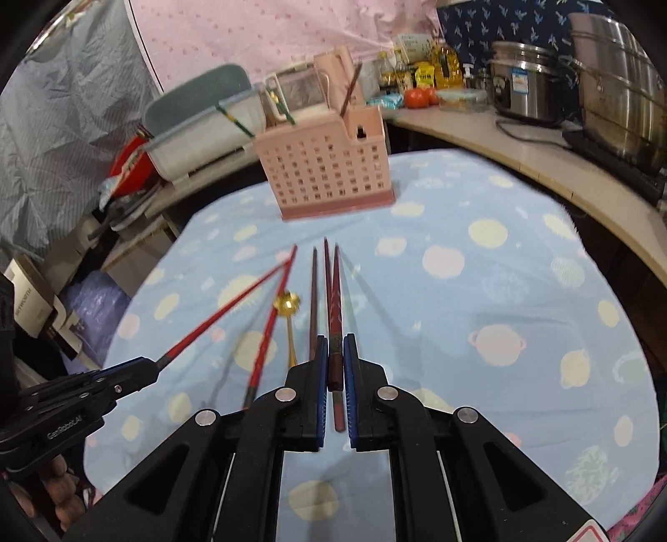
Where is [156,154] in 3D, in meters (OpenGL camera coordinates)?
(-0.537, 0.381, -0.571)

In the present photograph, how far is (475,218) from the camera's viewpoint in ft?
0.972

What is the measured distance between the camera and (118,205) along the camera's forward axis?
0.622m

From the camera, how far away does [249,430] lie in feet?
0.201

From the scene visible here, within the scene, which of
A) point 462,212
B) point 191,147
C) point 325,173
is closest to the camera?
point 462,212

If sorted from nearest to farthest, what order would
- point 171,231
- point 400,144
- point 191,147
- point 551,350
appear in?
point 551,350 < point 191,147 < point 171,231 < point 400,144

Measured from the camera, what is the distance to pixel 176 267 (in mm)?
405

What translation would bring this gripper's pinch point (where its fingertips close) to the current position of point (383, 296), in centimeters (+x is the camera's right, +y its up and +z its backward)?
(4.5, 2.2, -11.9)

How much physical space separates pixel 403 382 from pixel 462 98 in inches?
31.67

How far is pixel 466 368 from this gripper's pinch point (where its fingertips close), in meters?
0.115

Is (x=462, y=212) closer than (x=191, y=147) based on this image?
Yes

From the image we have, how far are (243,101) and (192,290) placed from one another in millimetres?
583

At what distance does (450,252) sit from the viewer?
26.8 centimetres

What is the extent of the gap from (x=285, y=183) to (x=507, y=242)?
31.4cm

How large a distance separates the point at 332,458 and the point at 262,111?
848 millimetres

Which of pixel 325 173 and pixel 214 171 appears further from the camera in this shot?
pixel 214 171

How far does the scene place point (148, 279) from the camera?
0.400m

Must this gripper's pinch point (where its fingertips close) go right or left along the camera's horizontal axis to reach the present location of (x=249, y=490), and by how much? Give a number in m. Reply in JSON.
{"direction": "left", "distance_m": 0.020}

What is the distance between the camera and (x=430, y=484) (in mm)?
42

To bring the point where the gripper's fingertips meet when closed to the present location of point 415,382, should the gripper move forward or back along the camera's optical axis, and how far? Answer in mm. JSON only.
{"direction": "forward", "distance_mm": 50}

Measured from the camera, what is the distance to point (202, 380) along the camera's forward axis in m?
0.224

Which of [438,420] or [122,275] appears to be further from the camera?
[122,275]

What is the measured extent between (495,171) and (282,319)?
443mm

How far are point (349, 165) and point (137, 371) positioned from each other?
0.337 metres

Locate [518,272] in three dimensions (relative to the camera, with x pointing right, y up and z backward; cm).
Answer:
(19.1, 0.9, -22.2)

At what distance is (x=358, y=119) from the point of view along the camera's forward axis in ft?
1.078

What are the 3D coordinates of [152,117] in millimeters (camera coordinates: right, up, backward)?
(-627, 559, -585)
